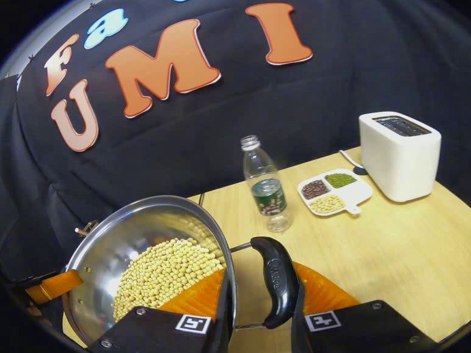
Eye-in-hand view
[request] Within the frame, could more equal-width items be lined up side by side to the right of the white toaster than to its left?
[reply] no
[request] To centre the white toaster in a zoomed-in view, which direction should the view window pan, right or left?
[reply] right
